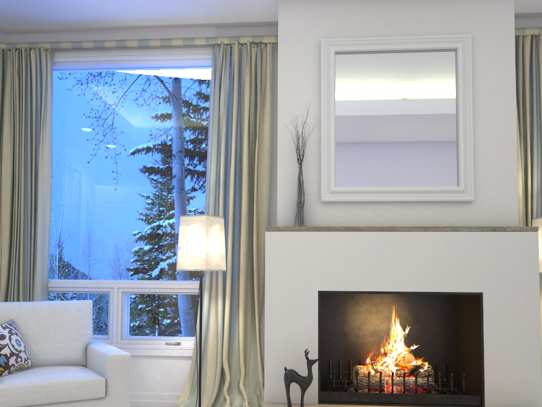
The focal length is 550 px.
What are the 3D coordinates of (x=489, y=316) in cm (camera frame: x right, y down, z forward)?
(116, 60, 291)

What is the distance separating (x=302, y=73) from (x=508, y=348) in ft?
6.20

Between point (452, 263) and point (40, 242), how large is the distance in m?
2.55

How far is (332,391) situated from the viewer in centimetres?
299

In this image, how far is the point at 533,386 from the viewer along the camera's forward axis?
2853 millimetres

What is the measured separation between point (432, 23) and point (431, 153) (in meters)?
0.75

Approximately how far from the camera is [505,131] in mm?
3134

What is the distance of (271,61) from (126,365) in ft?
6.81

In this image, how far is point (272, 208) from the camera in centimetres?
354

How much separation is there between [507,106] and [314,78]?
1.09 m

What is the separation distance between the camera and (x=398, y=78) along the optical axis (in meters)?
3.20

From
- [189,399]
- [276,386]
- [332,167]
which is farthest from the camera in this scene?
[189,399]

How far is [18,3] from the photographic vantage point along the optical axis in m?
3.37

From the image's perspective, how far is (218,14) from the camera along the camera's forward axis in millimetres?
3533

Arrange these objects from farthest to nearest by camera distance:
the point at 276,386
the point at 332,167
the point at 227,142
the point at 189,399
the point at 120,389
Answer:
the point at 227,142, the point at 189,399, the point at 332,167, the point at 276,386, the point at 120,389

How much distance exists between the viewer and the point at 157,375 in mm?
3440

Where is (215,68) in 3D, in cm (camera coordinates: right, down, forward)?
(-36, -87, 361)

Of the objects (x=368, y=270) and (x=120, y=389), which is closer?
(x=120, y=389)

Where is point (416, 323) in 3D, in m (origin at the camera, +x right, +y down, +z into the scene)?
(0.90, 0.74, 3.37)

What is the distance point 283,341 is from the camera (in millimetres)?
2950

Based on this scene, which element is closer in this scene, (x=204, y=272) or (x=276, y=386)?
(x=276, y=386)

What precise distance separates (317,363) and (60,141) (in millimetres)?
2289

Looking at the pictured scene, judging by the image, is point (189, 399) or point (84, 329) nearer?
point (84, 329)
